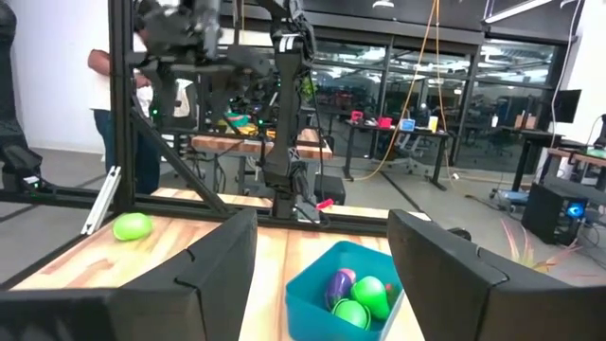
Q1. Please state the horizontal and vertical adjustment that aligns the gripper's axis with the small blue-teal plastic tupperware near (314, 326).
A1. In the gripper frame, pointing the fingers straight at the small blue-teal plastic tupperware near (314, 326) calls for a shift of 0.2 inches right and 9.5 inches down.

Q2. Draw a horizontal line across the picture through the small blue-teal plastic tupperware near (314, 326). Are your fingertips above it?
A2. Yes.

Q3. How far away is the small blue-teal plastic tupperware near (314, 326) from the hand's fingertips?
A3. The small blue-teal plastic tupperware near (314, 326) sits 11.7 inches from the gripper's fingertips.

